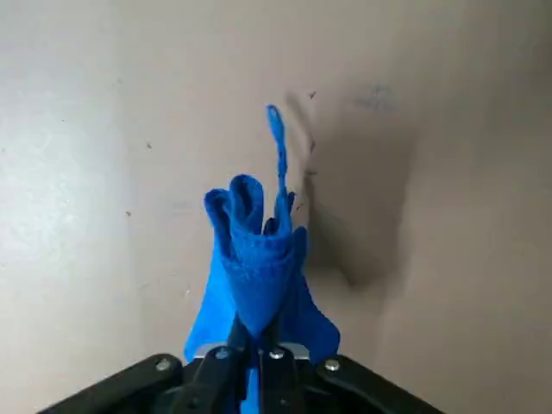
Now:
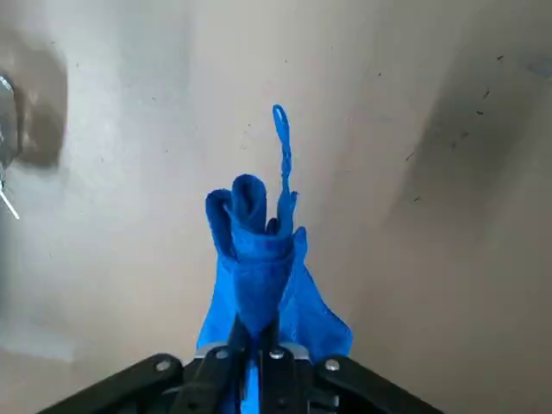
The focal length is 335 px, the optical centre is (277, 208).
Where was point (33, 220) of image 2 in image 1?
out of view
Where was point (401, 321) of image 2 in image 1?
out of view
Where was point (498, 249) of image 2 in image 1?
[398, 341]
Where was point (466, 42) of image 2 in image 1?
[257, 80]
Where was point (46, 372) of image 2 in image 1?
out of view
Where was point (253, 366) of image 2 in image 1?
moved
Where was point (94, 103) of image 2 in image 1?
out of view
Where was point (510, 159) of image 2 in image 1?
[374, 226]
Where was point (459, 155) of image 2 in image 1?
hidden
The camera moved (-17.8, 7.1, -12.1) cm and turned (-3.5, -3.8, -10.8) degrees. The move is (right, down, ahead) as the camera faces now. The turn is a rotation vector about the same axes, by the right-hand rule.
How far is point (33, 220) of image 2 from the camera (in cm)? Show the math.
Same point in image 1: out of view, so can't triangulate
Estimated depth ≈ 46.9 cm
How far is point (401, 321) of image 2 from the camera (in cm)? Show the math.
Same point in image 1: out of view, so can't triangulate
Estimated depth ≈ 48.2 cm
